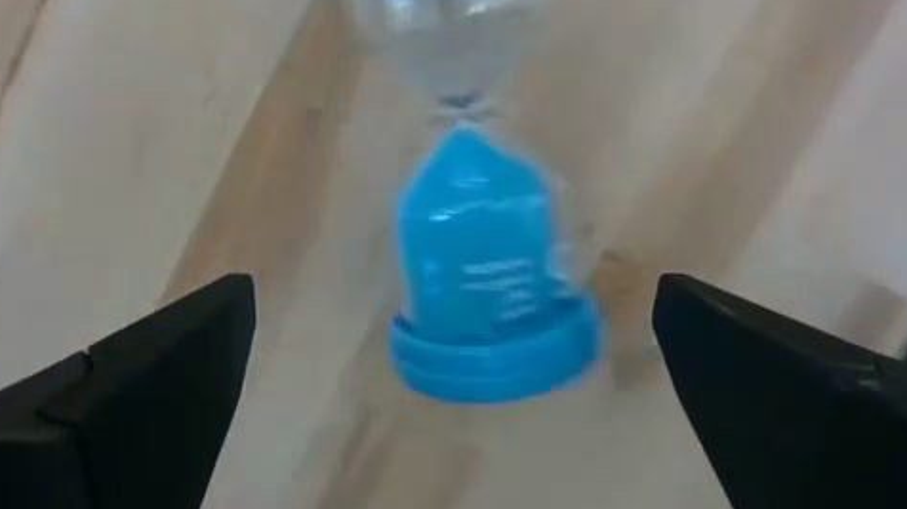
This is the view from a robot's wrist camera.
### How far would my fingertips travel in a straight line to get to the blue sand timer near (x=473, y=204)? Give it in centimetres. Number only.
1.8

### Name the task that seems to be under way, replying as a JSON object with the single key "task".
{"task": "picking up the sand timer"}

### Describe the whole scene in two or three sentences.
A sand timer with a blue end cap and blue sand in its lower bulb is seen against a light wooden surface with darker streaks. Two black gripper fingers come in from the lower left and lower right, on either side of it. The picture is somewhat blurry.

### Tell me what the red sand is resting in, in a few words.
The sand is blue, in a clear bulb.

